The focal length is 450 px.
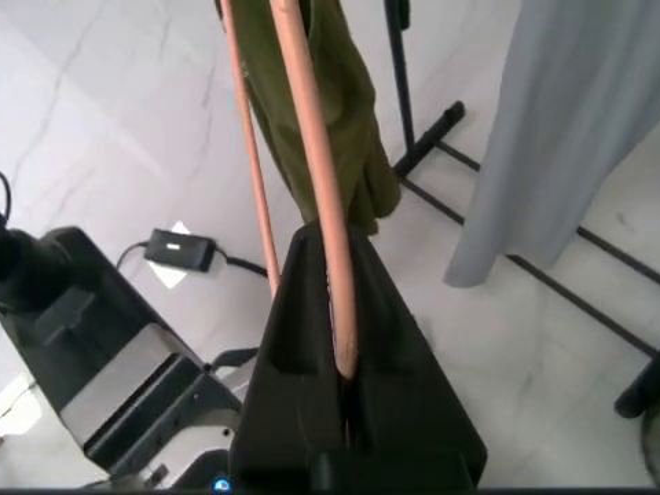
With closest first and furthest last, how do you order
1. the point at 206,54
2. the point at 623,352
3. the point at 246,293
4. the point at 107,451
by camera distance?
the point at 107,451, the point at 623,352, the point at 246,293, the point at 206,54

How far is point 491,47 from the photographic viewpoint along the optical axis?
1301mm

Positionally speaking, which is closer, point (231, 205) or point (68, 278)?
point (68, 278)

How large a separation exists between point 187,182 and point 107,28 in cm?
97.8

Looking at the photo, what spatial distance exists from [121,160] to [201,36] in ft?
1.887

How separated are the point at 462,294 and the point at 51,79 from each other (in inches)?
72.79

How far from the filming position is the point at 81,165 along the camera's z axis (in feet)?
5.079

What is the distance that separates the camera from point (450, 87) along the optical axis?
128.6 cm

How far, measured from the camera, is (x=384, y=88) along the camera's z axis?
1340mm

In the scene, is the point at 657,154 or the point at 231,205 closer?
the point at 657,154

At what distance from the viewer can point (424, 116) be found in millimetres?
1274

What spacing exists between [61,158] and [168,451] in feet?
5.012

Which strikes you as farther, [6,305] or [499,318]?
[499,318]

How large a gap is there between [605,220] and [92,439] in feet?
3.602

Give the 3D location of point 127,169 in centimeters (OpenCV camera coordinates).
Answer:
(-71.2, -27.2, 149.3)

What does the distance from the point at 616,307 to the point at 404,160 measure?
57.9 cm

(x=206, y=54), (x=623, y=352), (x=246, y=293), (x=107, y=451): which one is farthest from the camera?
(x=206, y=54)

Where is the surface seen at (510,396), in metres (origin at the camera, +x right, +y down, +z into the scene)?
(0.387, 0.323, 0.994)

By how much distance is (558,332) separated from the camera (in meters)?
1.016

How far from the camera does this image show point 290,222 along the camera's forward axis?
4.263ft

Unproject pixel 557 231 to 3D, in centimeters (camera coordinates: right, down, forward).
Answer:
(38.0, -2.7, 78.2)

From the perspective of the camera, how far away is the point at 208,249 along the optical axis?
1.289 meters

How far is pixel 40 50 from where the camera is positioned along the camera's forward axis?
1.876 m
